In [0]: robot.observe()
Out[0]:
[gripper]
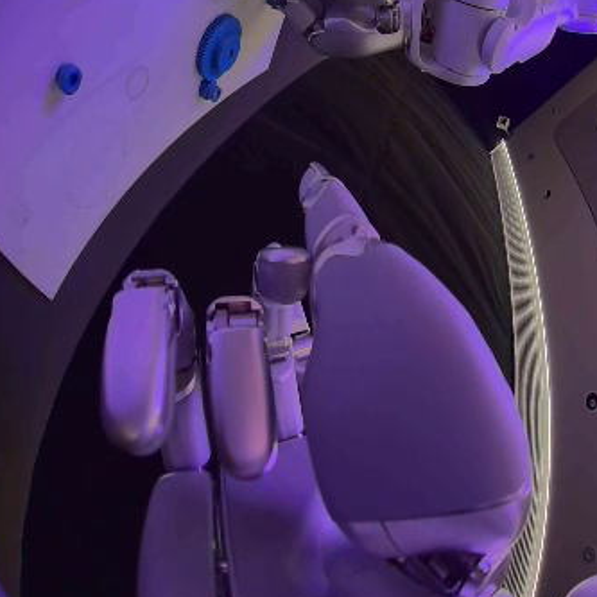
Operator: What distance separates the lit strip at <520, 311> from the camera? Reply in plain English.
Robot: The scene depth at the lit strip at <520, 311> is 1.3 m.
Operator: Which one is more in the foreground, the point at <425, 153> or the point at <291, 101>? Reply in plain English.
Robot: Between the point at <425, 153> and the point at <291, 101>, the lens is nearest to the point at <291, 101>.
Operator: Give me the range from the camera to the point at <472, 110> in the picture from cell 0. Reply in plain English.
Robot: The point at <472, 110> in the picture from cell 0 lies at roughly 2.0 m from the camera.
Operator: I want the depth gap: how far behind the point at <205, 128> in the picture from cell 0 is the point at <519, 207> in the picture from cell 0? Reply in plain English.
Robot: Relative to the camera, the point at <519, 207> in the picture from cell 0 is deeper than the point at <205, 128> in the picture from cell 0 by 1.2 m.
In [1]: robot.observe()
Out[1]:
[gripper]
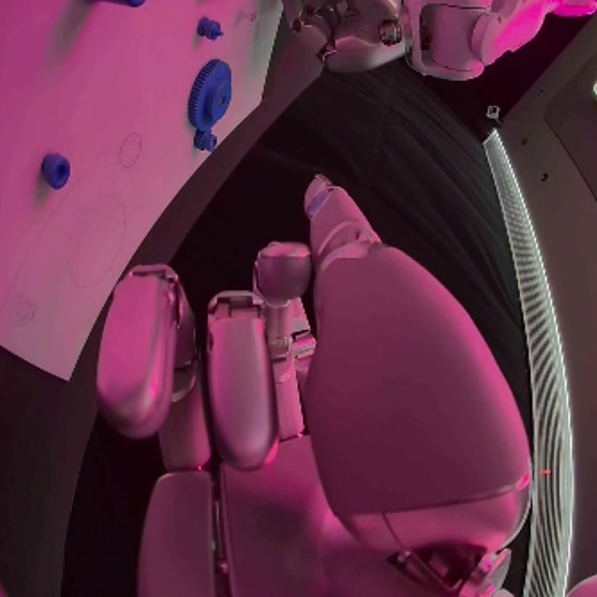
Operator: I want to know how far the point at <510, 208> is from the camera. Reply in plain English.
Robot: The scene depth at the point at <510, 208> is 1.6 m.
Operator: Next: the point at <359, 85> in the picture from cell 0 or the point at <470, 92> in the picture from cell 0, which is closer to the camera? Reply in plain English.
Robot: Comparing how far the point at <359, 85> in the picture from cell 0 and the point at <470, 92> in the picture from cell 0 are from the camera, the nearer is the point at <359, 85> in the picture from cell 0.
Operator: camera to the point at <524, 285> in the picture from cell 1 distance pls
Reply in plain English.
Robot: The point at <524, 285> in the picture from cell 1 has a depth from the camera of 1.3 m.
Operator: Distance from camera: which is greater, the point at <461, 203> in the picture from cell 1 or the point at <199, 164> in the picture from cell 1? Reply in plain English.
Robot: Of the point at <461, 203> in the picture from cell 1 and the point at <199, 164> in the picture from cell 1, the more distant from the viewpoint is the point at <461, 203> in the picture from cell 1.
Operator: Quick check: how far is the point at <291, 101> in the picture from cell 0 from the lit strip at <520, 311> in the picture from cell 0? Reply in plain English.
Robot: As the crow flies, the point at <291, 101> in the picture from cell 0 to the lit strip at <520, 311> in the picture from cell 0 is 1.8 m.
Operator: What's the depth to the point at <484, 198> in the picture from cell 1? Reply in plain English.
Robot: The camera is separated from the point at <484, 198> in the picture from cell 1 by 1.5 m.
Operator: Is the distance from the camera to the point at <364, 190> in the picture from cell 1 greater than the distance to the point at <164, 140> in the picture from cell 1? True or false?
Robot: true
